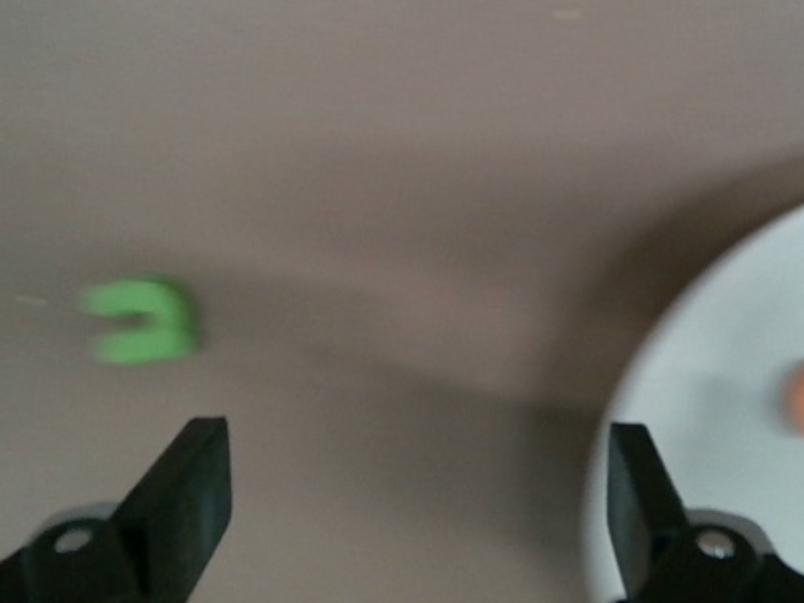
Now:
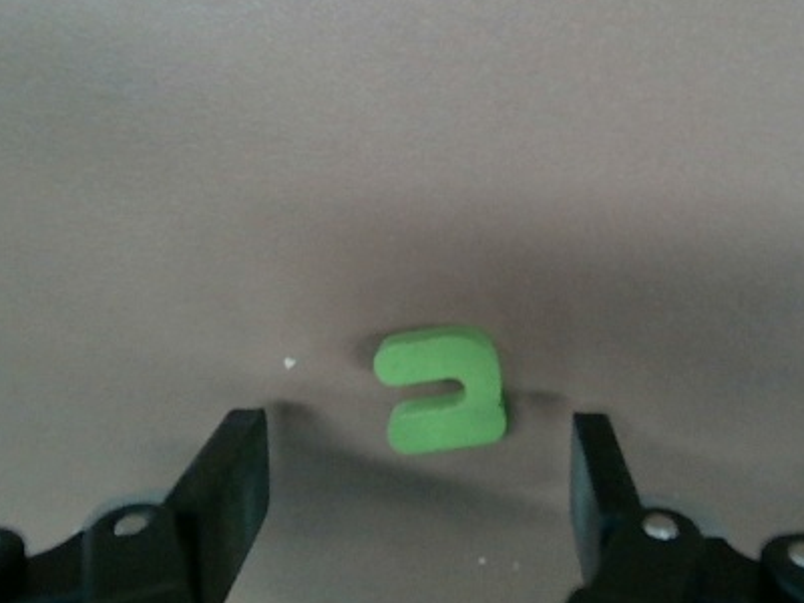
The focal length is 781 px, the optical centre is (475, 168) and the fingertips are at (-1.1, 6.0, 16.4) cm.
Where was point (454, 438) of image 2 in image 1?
[146, 353]
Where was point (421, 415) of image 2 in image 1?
[117, 336]
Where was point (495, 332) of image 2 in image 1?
[183, 279]
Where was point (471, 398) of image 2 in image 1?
[159, 326]
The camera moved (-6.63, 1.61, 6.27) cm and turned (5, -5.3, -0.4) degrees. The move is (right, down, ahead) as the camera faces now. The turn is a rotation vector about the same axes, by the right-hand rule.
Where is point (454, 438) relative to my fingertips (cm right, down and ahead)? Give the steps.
Same point in image 1: (146, 353)
Lens distortion: small
Corrected for the turn = (146, 353) rotated by (-5, 5.3, 0.4) degrees = (220, 417)
Disparity in x = 220 − 454 = -234 px
Pixels from centre = 220 − 475 = -255 px
Depth = (focal length × move right − pixels from centre × move ahead) / disparity = (781 × (-6.63) − (-255) × 6.27) / (-234) = (-5178.03 − (-1598.85)) / (-234) = -3579.18 / (-234) = 15.3 cm
Right of the camera = (x − centre x) × depth / focal length = (454 − 475) × 15.3 / 781 = -0.4 cm
Down from the camera = (y − centre y) × depth / focal length = (438 − 168) × 15.3 / 781 = 5.3 cm
Offset = (right, down, depth) − fingertips = (-0.4, 5.3, 15.3) − (-1.1, 6.0, 16.4) = (0.7, -0.7, -1.1) cm
Would closing now pinch that exact spot? yes
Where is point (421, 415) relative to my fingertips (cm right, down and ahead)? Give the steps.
Same point in image 1: (117, 336)
Lens distortion: small
Corrected for the turn = (117, 336) rotated by (-5, 5.3, 0.4) degrees = (193, 399)
Disparity in x = 193 − 421 = -228 px
Pixels from centre = 193 − 475 = -282 px
Depth = (focal length × move right − pixels from centre × move ahead) / disparity = (781 × (-6.63) − (-282) × 6.27) / (-228) = (-5178.03 − (-1768.14)) / (-228) = -3409.89 / (-228) = 15.0 cm
Right of the camera = (x − centre x) × depth / focal length = (421 − 475) × 15.0 / 781 = -1.0 cm
Down from the camera = (y − centre y) × depth / focal length = (415 − 168) × 15.0 / 781 = 4.7 cm
Offset = (right, down, depth) − fingertips = (-1.0, 4.7, 15.0) − (-1.1, 6.0, 16.4) = (0.1, -1.3, -1.4) cm
Would closing now pinch that exact spot? maybe
